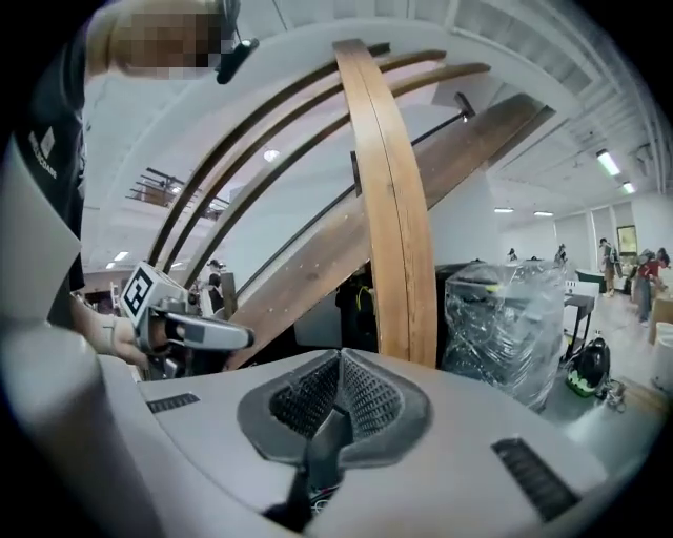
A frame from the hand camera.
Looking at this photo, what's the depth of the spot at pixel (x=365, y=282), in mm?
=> Roughly 1006 mm from the viewpoint.
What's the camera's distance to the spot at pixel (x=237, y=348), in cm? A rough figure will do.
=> 15 cm from the camera.
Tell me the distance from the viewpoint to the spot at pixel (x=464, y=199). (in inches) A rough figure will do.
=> 68 in, roughly.
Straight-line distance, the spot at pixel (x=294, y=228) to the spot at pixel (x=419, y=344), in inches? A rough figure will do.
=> roughly 76 in
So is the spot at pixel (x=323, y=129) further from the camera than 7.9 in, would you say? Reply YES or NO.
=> YES
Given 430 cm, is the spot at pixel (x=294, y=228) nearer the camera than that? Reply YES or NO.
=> YES
